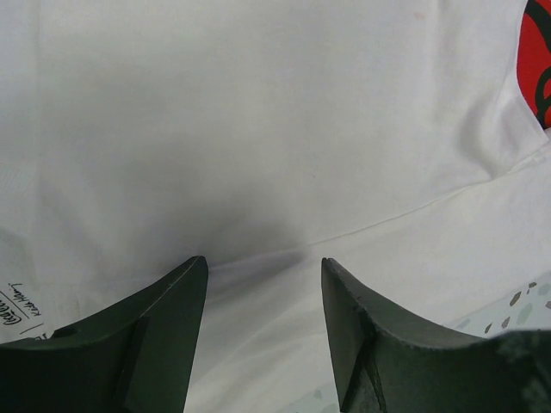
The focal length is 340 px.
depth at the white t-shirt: 17.1 centimeters
